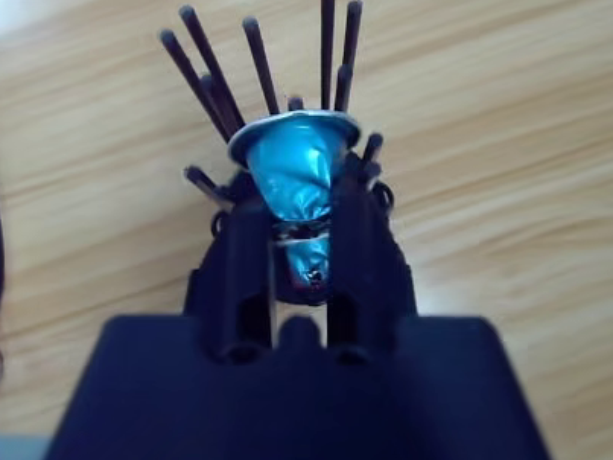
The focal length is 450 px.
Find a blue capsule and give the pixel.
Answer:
(298,172)

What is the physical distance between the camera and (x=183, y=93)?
0.312 metres

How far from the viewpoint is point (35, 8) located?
0.318m

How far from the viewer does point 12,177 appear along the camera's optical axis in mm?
307

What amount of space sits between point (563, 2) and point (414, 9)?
0.105 metres

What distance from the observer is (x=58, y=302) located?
0.981ft

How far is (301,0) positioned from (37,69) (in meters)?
0.195

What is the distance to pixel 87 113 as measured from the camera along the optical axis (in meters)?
0.311

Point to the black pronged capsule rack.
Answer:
(256, 58)

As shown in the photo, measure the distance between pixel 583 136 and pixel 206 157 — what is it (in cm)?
25.6

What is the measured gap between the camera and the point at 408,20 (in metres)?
0.316

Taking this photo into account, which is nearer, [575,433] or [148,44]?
[575,433]

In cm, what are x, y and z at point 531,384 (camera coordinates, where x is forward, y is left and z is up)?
(29.1, -14.2, -9.7)

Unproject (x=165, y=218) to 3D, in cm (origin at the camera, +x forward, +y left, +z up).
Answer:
(30.4, 9.6, 0.8)

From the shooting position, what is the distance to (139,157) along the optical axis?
30.8cm

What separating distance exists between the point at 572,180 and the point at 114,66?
1.064 feet

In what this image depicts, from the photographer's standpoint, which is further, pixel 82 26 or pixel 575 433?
pixel 82 26

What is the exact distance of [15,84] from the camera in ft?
1.027
